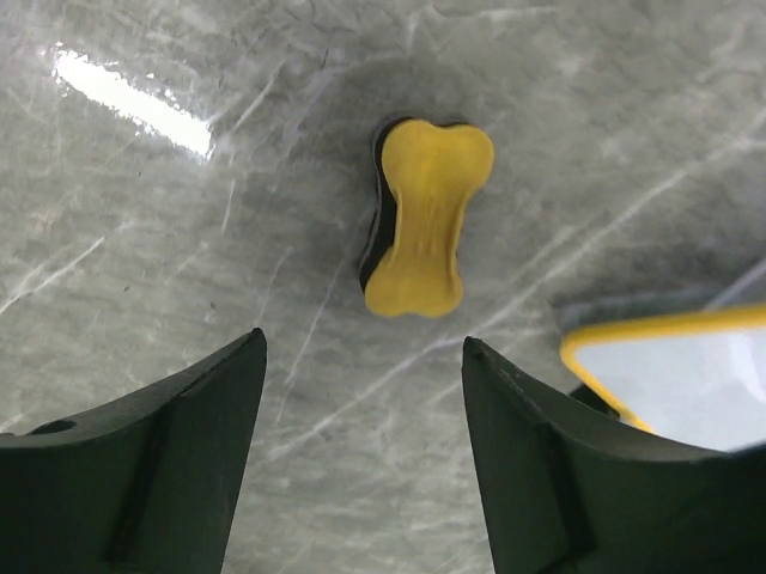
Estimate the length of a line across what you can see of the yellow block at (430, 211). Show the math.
Real size ≈ 6.9 cm
Edges: (418, 314), (441, 127)
Apparent size = √((441 − 418)² + (314 − 127)²) = 188 px
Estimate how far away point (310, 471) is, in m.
0.251
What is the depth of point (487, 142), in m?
0.151
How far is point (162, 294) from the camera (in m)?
0.182
